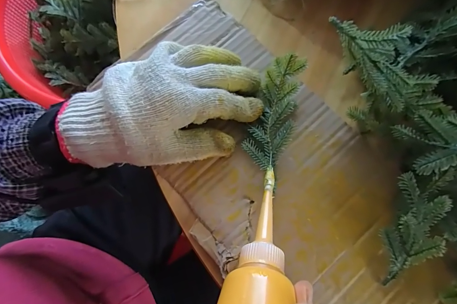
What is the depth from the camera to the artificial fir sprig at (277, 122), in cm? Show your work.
Edges: (303, 59), (264, 188)
True size across the line of sight ≈ 12.9 cm
Apparent size = √((303 − 264)² + (188 − 59)²) = 135 px
Focal length ≈ 270 px
Depth = focal length × true size / apparent size = 270 × 12.9 / 135 = 25.8 cm
